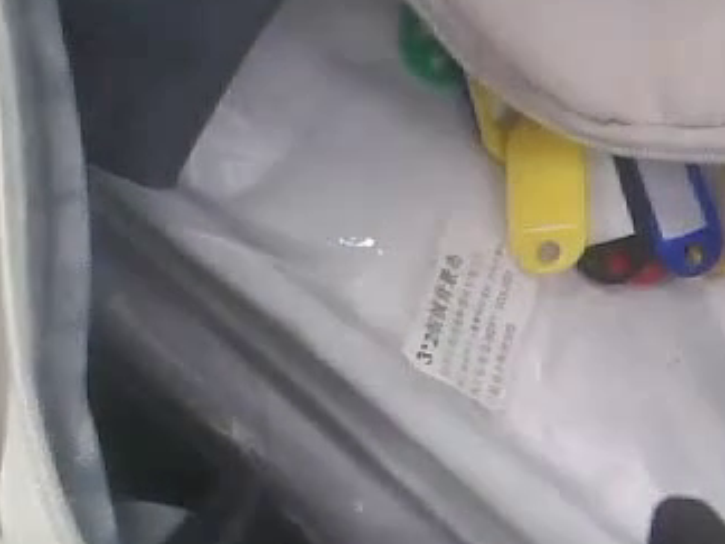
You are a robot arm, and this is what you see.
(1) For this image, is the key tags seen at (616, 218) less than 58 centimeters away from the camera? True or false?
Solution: true
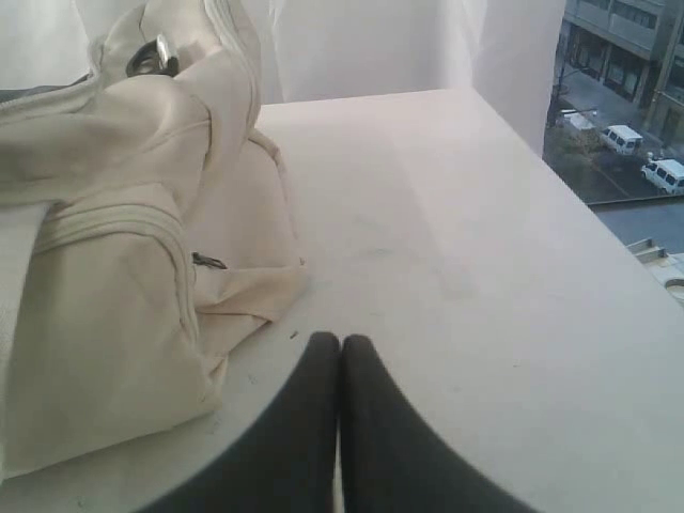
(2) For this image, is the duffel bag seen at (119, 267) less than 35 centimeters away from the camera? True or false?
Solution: true
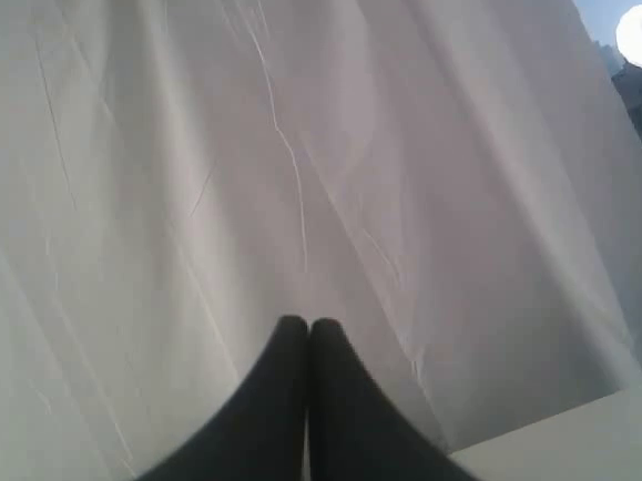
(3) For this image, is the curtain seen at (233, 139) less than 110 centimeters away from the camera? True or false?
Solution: true
